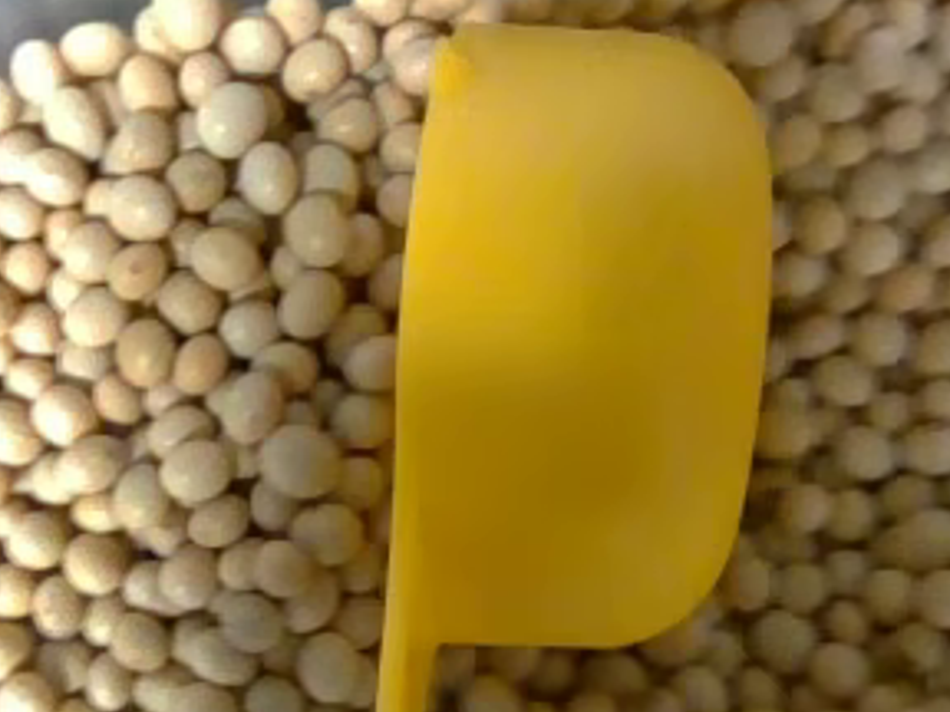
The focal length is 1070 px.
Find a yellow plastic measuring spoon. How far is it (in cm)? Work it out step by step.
Position in the image: (592, 186)
Edge pixels: (395, 451), (748, 474)
Size in pixels = √((748 - 395)² + (474 - 451)²) = 354 px
Physical size ≈ 3.4 cm
Depth = focal length · physical size / size in pixels = 1070 · 3.4 / 354 = 10.3 cm
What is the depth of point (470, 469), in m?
0.10
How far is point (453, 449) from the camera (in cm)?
9.8
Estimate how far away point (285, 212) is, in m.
0.12
